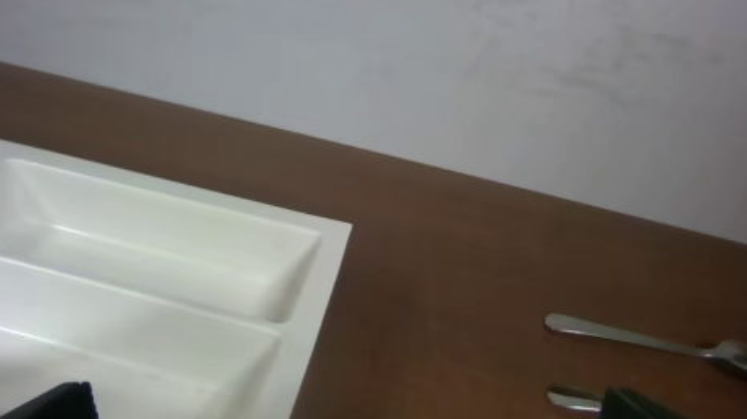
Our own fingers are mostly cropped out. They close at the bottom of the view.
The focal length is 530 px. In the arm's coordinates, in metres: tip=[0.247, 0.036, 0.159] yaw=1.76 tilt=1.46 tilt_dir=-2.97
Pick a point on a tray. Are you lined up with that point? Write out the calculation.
Tray: pixel (41, 268)
Spot straight below the gripper: below the picture
Gap right in the picture ≈ -0.152 m
Gap up in the picture ≈ 0.172 m
Picture right, in the arm's axes = (cos(yaw), sin(yaw)) = (cos(1.76), sin(1.76)) = (-0.188, 0.982)
Picture up, in the arm's axes = (-sin(yaw), cos(yaw)) = (-0.982, -0.188)
Move = gap right * picture right + gap up * picture up = -0.152 * (-0.188, 0.982) + 0.172 * (-0.982, -0.188) = (-0.140, -0.182) m
New position = tip + move = (0.247, 0.036) + (-0.140, -0.182) = (0.107, -0.146) m
Length of the move = sqrt((-0.140)^2 + (-0.182)^2) = 0.230 m
Lined up (within 0.02 m)? 0.230 >= 0.02, so no
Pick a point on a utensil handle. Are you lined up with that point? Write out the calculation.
Utensil handle: pixel (560, 323)
Spot straight below the gripper: below the picture
Gap right in the picture ≈ 0.197 m
Gap up in the picture ≈ 0.243 m
Picture right, in the arm's axes = (cos(yaw), sin(yaw)) = (cos(1.76), sin(1.76)) = (-0.188, 0.982)
Picture up, in the arm's axes = (-sin(yaw), cos(yaw)) = (-0.982, -0.188)
Move = gap right * picture right + gap up * picture up = 0.197 * (-0.188, 0.982) + 0.243 * (-0.982, -0.188) = (-0.276, 0.148) m
New position = tip + move = (0.247, 0.036) + (-0.276, 0.148) = (-0.029, 0.184) m
Length of the move = sqrt((-0.276)^2 + 0.148^2) = 0.313 m
Lined up (within 0.02 m)? 0.313 >= 0.02, so no
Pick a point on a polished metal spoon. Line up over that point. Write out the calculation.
Polished metal spoon: pixel (736, 356)
Spot straight below the gripper: below the picture
Gap right in the picture ≈ 0.326 m
Gap up in the picture ≈ 0.222 m
Picture right, in the arm's axes = (cos(yaw), sin(yaw)) = (cos(1.76), sin(1.76)) = (-0.188, 0.982)
Picture up, in the arm's axes = (-sin(yaw), cos(yaw)) = (-0.982, -0.188)
Move = gap right * picture right + gap up * picture up = 0.326 * (-0.188, 0.982) + 0.222 * (-0.982, -0.188) = (-0.279, 0.278) m
New position = tip + move = (0.247, 0.036) + (-0.279, 0.278) = (-0.032, 0.314) m
Length of the move = sqrt((-0.279)^2 + 0.278^2) = 0.394 m
Lined up before the move (within 0.02 m)? 0.394 >= 0.02, so no
